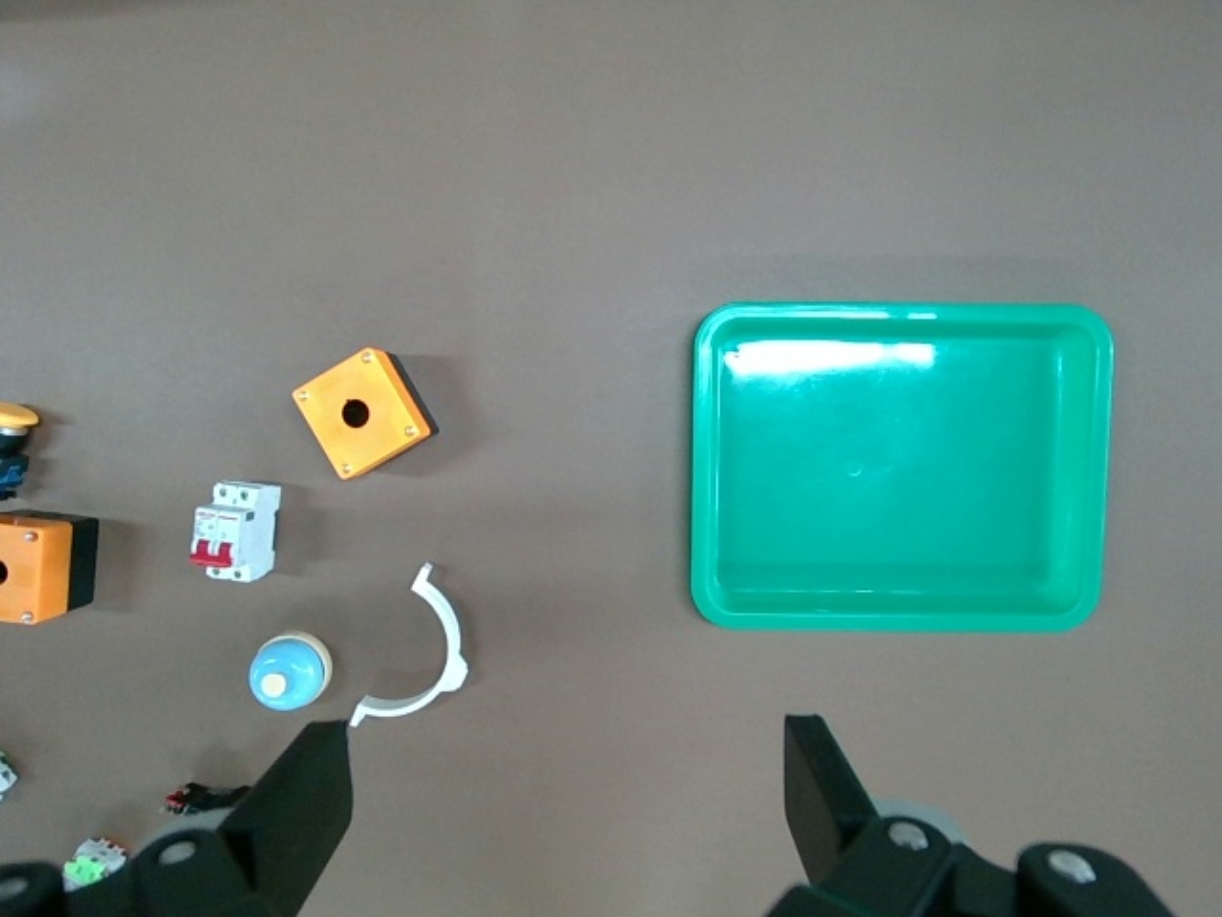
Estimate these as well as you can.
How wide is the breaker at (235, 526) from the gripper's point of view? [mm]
62 millimeters or so.
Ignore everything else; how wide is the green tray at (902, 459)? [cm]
Best guess: 33.4 centimeters.
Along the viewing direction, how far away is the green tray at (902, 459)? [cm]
That's 62.0 centimeters.
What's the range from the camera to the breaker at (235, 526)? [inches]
The breaker at (235, 526) sits about 22.5 inches away.
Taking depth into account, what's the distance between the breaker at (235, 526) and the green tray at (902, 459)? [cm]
They're about 54.1 centimeters apart.
